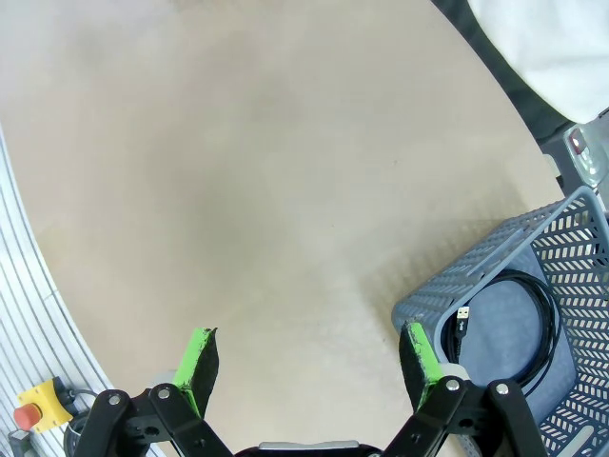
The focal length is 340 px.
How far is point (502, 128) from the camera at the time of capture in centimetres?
37.7

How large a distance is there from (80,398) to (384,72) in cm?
52.1

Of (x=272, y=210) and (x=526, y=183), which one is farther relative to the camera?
(x=526, y=183)

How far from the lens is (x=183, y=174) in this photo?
33.7 cm

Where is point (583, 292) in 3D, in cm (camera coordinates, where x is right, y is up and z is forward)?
(32.1, -6.6, 30.1)

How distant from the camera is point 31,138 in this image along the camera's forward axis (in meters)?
0.323

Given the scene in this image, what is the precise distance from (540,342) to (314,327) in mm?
295

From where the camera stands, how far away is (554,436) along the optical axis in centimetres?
30.2

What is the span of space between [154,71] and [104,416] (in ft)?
1.251

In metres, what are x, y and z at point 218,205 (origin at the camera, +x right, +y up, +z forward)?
(-0.087, 0.030, 0.337)

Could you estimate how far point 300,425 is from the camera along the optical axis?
32.5cm

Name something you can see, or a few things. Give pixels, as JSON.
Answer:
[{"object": "cable", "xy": [529, 313]}]

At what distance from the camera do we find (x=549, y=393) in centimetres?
34.8

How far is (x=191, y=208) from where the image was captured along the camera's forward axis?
0.335 meters

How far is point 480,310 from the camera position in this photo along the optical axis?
34.9cm

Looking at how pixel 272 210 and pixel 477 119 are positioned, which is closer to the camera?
pixel 272 210

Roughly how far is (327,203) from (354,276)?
0.079 m

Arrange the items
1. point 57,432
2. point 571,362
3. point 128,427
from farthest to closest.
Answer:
point 571,362 > point 57,432 > point 128,427
